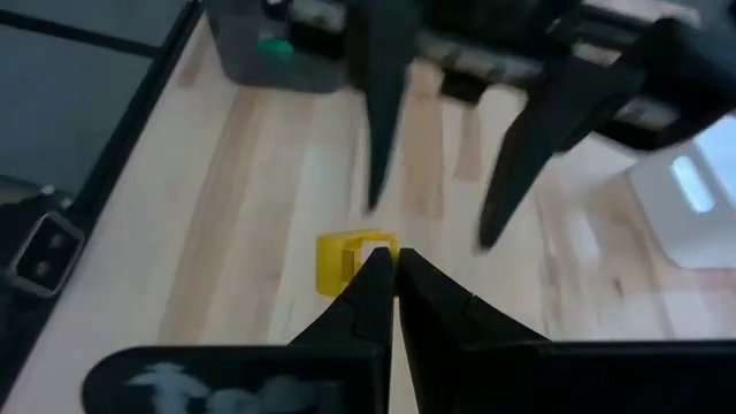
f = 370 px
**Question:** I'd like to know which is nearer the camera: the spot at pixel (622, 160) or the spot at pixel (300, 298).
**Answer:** Closer: the spot at pixel (300, 298)

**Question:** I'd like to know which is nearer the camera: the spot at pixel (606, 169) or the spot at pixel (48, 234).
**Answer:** Closer: the spot at pixel (48, 234)

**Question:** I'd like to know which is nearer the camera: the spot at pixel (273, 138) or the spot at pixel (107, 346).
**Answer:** Closer: the spot at pixel (107, 346)

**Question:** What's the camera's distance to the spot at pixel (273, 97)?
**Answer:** Approximately 36.9 cm.

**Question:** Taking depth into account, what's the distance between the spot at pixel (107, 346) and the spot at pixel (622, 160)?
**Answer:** The distance is about 52.4 cm.

